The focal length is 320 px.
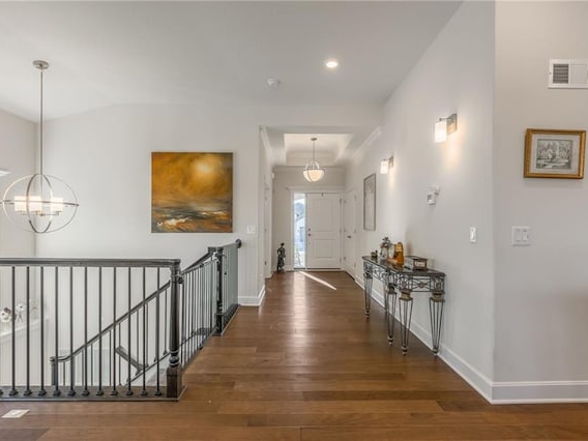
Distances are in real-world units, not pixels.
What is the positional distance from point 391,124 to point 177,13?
9.41 ft

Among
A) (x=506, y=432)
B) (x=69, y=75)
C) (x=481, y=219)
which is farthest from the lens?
(x=69, y=75)

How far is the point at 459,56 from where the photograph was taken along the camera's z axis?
261 cm

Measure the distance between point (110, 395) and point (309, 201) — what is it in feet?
21.2

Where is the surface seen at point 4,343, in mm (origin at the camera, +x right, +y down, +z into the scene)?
(-3874, 1643, 4326)

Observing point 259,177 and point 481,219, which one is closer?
point 481,219

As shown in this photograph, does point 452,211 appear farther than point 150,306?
No

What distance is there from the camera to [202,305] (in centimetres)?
333

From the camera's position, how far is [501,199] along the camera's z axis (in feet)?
7.10

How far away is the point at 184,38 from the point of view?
306 cm

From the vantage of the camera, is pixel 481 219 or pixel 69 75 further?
pixel 69 75

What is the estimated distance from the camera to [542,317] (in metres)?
2.18

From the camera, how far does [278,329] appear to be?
11.9 feet

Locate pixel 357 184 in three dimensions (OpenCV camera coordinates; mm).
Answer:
(1339, -751, 6761)

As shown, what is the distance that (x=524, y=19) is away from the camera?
7.05 ft

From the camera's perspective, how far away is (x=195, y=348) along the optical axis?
128 inches

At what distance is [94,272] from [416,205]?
14.9 ft

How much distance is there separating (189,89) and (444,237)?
354 centimetres

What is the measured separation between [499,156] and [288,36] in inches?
83.2

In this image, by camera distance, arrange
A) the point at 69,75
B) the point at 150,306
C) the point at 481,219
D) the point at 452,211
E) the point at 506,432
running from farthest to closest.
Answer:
1. the point at 150,306
2. the point at 69,75
3. the point at 452,211
4. the point at 481,219
5. the point at 506,432

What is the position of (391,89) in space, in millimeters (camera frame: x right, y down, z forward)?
(1266, -1694, 4160)

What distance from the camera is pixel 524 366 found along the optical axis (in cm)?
218

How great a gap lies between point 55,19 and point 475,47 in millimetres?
3437
